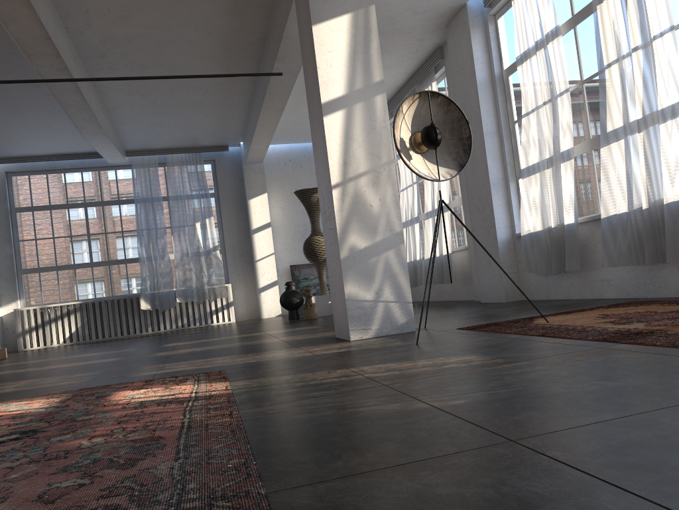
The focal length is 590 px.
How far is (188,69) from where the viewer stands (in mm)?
8758

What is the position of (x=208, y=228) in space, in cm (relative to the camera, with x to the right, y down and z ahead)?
(-347, -87, 1305)

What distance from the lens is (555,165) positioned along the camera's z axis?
6563mm

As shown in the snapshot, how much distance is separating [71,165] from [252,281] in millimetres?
4600

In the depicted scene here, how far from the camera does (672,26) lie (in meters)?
4.87

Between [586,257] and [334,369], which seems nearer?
[334,369]

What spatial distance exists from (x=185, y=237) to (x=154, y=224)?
29.1 inches

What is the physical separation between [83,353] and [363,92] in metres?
5.53

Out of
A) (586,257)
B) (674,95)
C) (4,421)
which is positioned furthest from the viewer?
(586,257)

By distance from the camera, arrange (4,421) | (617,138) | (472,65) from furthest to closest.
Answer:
(472,65)
(617,138)
(4,421)

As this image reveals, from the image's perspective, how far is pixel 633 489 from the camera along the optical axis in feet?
3.60

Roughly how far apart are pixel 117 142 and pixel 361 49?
25.8ft

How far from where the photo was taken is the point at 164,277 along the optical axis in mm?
12506

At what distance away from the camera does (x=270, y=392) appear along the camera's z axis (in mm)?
2743

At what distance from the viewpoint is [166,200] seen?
13.1 meters

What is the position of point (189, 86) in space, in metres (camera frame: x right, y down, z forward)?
(-2.81, -2.91, 9.45)

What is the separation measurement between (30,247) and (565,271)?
10896mm

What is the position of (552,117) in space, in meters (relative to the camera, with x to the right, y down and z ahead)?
(2.11, -1.69, 6.60)

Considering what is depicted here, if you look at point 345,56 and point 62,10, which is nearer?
point 345,56

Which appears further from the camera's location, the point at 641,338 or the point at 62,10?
the point at 62,10

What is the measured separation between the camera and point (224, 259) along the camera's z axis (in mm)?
13358

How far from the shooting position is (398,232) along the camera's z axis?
5.08 meters

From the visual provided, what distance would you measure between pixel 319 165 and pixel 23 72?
5.48m
